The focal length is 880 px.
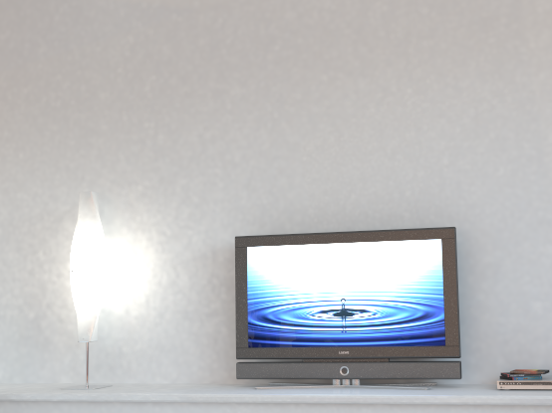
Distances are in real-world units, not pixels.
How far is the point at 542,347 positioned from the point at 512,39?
6.11ft

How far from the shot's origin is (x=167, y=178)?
594 centimetres

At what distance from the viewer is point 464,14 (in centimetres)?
541

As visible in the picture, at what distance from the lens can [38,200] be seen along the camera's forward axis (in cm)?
624

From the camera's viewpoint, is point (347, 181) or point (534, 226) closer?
point (534, 226)

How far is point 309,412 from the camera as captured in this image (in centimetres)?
486

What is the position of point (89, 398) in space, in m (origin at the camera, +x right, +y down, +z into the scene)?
(-1.09, 1.12, 5.24)

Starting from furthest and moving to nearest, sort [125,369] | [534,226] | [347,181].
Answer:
[125,369]
[347,181]
[534,226]

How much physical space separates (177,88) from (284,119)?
0.80 metres

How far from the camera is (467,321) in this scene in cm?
522

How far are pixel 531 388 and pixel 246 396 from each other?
61.4 inches

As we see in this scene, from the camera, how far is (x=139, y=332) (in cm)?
589

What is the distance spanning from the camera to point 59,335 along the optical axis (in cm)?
608

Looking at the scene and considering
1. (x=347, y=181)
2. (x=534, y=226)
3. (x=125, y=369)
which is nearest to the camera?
(x=534, y=226)

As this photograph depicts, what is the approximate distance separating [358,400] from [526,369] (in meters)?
1.00

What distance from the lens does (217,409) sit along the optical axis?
503 centimetres

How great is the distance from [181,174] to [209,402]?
1617mm

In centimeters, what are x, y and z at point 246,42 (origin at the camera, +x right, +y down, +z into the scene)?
(-19, -109, 586)

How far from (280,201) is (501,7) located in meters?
1.83

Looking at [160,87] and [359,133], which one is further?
[160,87]

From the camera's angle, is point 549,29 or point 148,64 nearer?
point 549,29

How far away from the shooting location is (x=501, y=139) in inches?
207

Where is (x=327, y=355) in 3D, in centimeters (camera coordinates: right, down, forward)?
(30, 88, 523)
